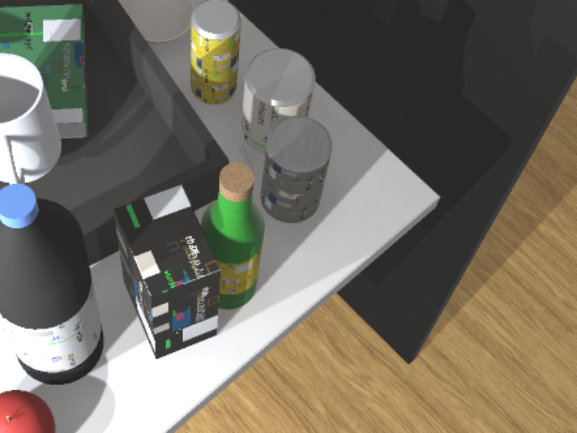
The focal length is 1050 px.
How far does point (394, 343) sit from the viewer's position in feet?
6.712

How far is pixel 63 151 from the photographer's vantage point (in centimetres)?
116.2

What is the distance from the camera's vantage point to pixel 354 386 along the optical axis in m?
2.030

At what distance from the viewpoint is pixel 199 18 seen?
1.098 m

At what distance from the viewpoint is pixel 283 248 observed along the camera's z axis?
113.5 centimetres

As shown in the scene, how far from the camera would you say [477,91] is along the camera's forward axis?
132.9 cm

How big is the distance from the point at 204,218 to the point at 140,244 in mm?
73

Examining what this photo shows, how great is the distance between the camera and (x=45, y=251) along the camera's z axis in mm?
824

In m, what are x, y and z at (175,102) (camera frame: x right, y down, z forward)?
(-0.120, -0.122, 1.119)

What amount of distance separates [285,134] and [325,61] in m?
0.543

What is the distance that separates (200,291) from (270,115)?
238 mm

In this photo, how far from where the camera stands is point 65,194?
3.736 feet

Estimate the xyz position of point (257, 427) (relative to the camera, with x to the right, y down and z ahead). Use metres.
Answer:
(-0.057, 0.394, 1.979)
